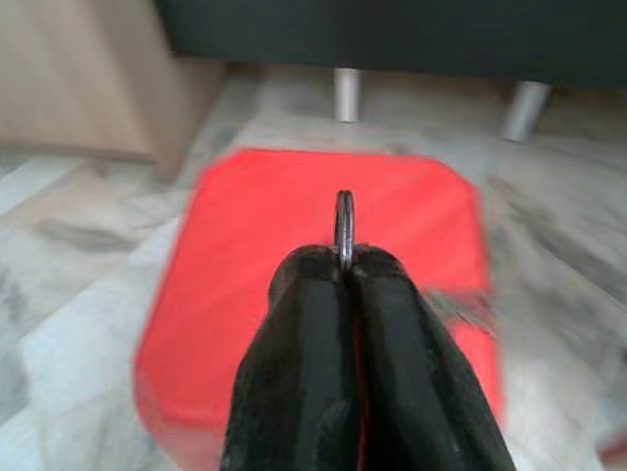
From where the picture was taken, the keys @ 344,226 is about 9.7 centimetres away.
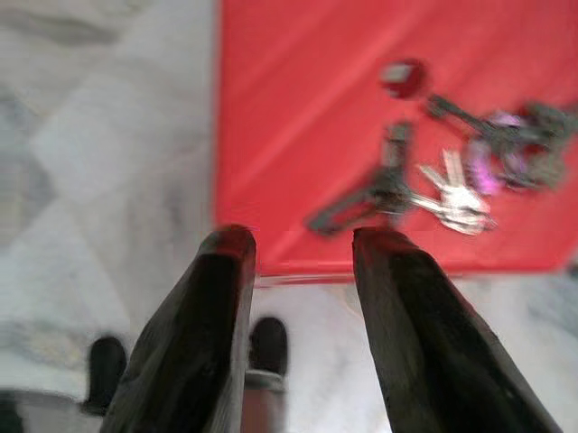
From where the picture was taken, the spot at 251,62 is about 25.0 centimetres away.
